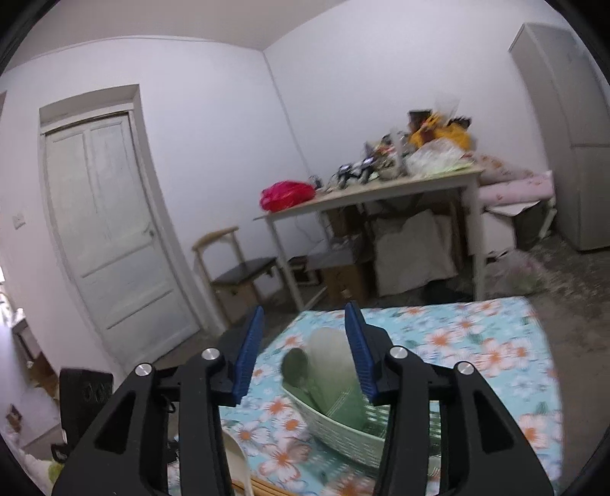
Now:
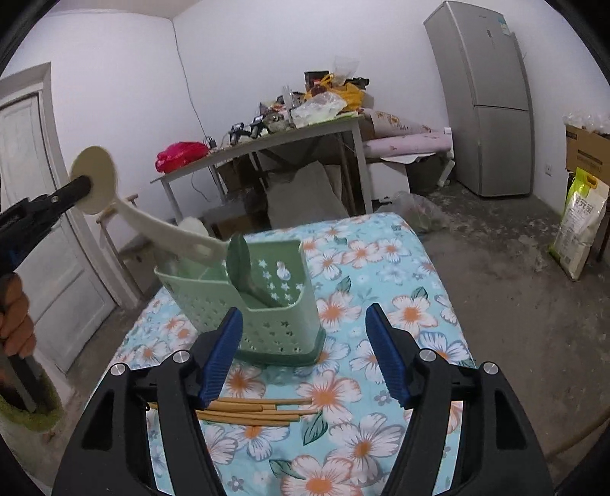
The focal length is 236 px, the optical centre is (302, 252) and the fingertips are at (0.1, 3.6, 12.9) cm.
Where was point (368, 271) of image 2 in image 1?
[500, 381]
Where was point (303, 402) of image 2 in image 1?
out of view
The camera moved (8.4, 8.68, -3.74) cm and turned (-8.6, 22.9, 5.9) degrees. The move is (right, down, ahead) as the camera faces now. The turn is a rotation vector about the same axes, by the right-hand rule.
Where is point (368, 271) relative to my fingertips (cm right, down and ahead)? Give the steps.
Same point in image 1: (500, 381)
Lens distortion: too large to triangulate
Depth by eye: about 35.0 cm
Right of the camera: about 10.2 cm
Down from the camera: about 2.9 cm
Offset = (right, down, depth) - fingertips = (10.2, 2.9, 35.0) - (0.1, 3.6, 12.9) = (10.1, -0.7, 22.1) cm
Between the fingers? no
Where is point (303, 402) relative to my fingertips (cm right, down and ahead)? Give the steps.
Same point in image 1: out of view, so can't triangulate
Depth by eye: about 21.2 cm
Right of the camera: about 0.1 cm
Down from the camera: about 15.9 cm
Offset = (right, down, depth) - fingertips = (0.1, 15.9, 21.2) - (0.1, 3.6, 12.9) = (0.0, 12.3, 8.3) cm
Between the fingers? no
